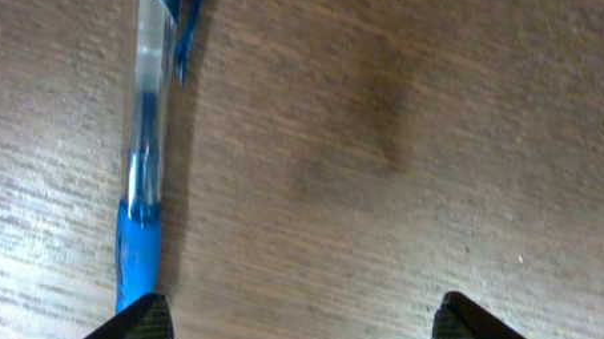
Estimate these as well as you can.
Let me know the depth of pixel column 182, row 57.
10.6 centimetres
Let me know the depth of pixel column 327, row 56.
10.4 centimetres
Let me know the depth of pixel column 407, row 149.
11.1 centimetres
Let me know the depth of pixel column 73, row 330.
14.9 centimetres
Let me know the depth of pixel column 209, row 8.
10.2 centimetres
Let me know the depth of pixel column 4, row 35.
11.0 centimetres
